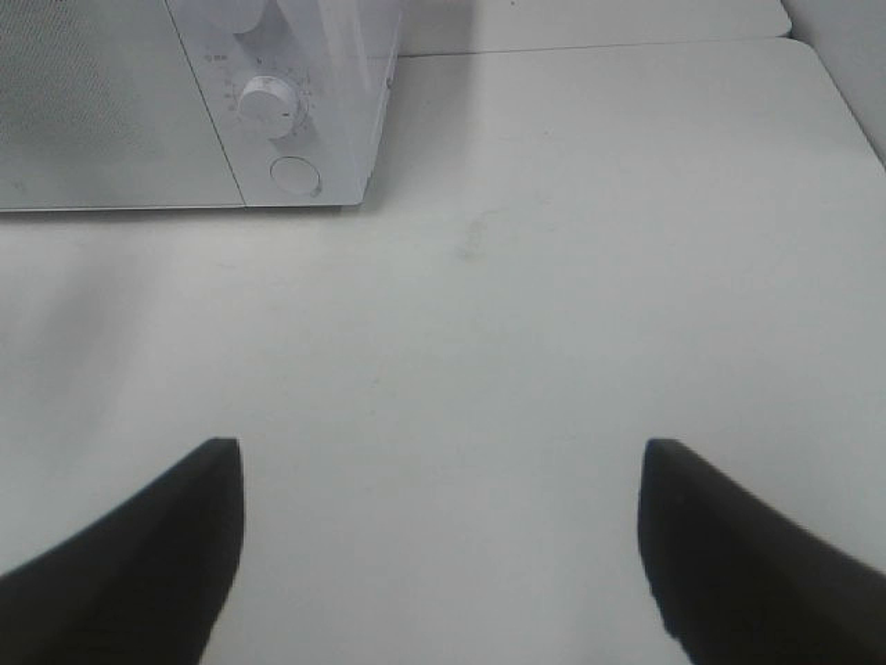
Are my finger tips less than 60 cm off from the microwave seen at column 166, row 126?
Yes

